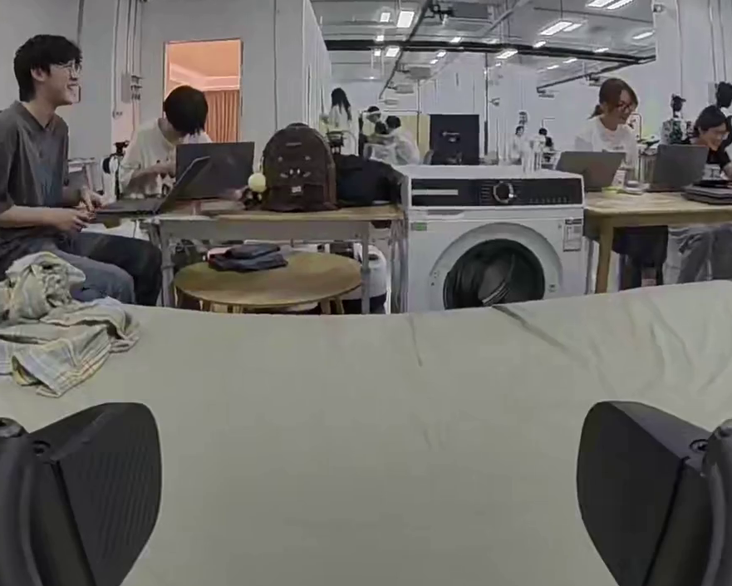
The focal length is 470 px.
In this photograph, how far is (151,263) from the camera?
1.694m

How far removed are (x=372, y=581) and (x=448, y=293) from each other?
1.182 metres

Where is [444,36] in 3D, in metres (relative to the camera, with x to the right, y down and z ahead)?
(1.450, -4.587, 7.583)

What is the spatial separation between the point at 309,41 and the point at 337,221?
573.5 centimetres

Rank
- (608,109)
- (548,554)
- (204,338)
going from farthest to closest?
(608,109)
(204,338)
(548,554)

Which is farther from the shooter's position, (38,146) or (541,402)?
(38,146)

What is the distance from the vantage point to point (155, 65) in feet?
17.833

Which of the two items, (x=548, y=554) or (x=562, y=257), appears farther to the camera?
(x=562, y=257)

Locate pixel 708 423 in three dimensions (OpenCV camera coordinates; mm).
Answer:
(472, 210, 548)

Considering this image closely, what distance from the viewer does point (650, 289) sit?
1122 mm

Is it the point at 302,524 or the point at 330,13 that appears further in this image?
the point at 330,13

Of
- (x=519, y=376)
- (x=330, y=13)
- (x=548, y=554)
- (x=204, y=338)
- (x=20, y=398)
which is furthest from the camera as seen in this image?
(x=330, y=13)

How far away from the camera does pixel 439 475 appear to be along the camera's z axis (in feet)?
1.760

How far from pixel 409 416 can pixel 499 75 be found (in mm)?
8372

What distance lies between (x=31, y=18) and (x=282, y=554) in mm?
6211

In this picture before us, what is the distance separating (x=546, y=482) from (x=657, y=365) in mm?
382

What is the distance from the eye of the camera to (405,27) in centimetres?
745.7

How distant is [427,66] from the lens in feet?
24.982

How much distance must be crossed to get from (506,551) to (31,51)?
5.803 feet

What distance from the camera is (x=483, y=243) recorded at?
1451 millimetres

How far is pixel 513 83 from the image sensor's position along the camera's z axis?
25.198 ft

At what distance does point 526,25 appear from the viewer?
7459 millimetres

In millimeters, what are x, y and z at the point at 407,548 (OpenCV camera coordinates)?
(40, 253, 430)
